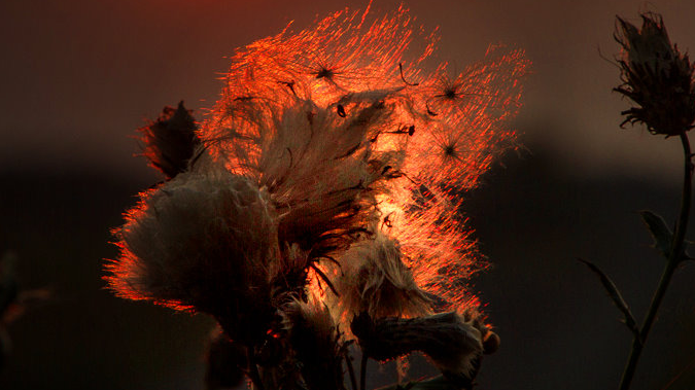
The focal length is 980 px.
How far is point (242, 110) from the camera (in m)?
0.168
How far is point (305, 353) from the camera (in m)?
0.142
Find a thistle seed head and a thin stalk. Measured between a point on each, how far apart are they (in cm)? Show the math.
Thistle seed head: pixel (203, 251), depth ≈ 14.2 cm
Thin stalk: pixel (645, 331), depth ≈ 14.1 cm
Offset in the image plane ≈ 6.5 cm
Depth offset = 14.2 - 14.1 = 0.1 cm
Straight-line distance = √(offset in the image plane² + depth offset²) = √(6.5² + 0.1²) = 6.5 cm
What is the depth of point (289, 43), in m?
0.173
